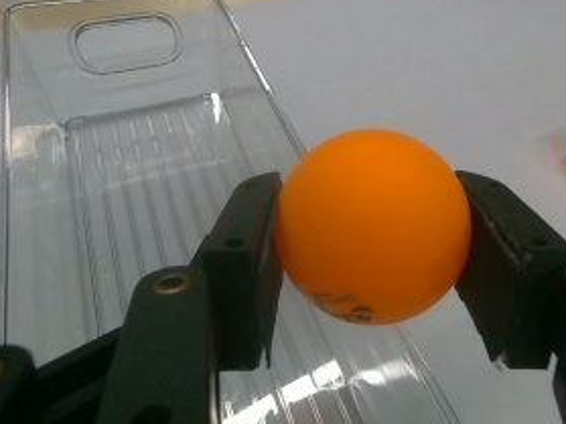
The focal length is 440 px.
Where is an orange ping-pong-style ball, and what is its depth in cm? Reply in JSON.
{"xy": [374, 216], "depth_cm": 7.0}
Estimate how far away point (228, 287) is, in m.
0.069
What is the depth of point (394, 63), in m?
0.330
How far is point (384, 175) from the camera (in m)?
0.072
